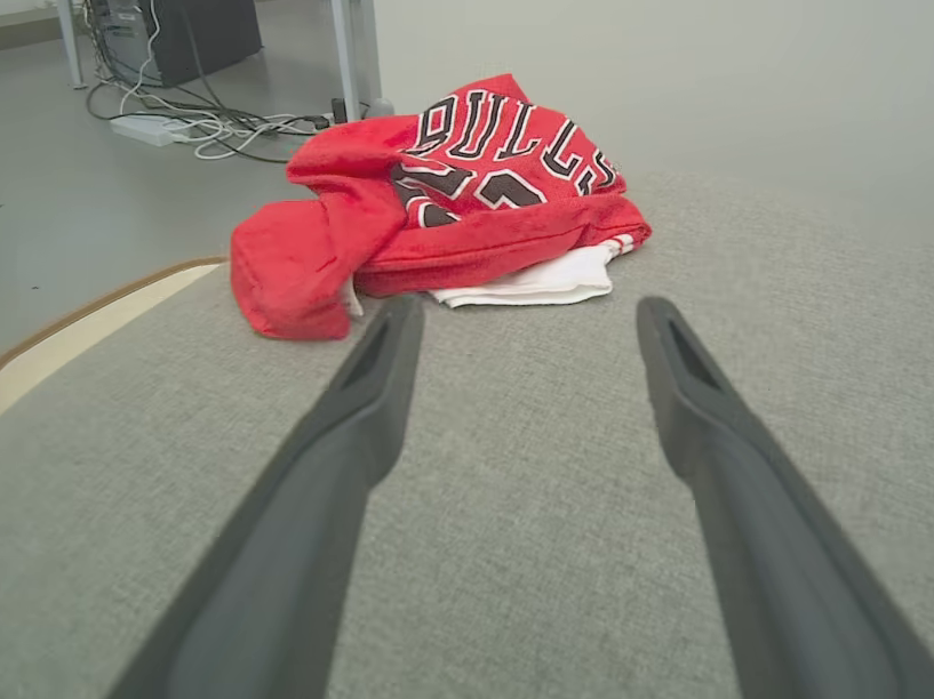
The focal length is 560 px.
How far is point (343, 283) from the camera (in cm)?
25.6
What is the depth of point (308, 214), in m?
0.31
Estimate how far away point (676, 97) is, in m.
0.74
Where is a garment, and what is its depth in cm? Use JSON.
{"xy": [470, 189], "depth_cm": 31.4}
